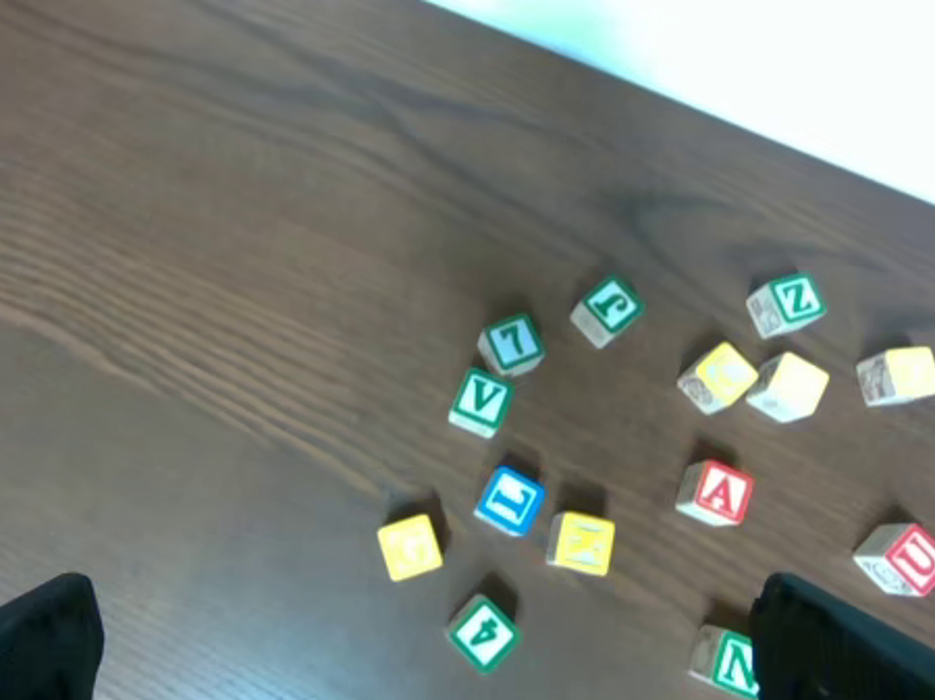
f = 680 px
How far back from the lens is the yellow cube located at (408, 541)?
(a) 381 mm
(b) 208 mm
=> (a) 381 mm
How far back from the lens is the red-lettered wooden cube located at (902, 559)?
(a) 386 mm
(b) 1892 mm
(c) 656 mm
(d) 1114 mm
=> (a) 386 mm
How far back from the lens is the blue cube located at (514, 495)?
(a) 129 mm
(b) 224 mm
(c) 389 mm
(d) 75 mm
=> (c) 389 mm
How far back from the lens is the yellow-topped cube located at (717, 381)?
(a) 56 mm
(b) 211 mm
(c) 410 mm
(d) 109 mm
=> (c) 410 mm
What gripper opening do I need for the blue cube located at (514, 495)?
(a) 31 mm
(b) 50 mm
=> (a) 31 mm
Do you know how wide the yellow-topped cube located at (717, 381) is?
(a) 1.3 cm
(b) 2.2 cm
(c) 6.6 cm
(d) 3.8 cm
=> (d) 3.8 cm
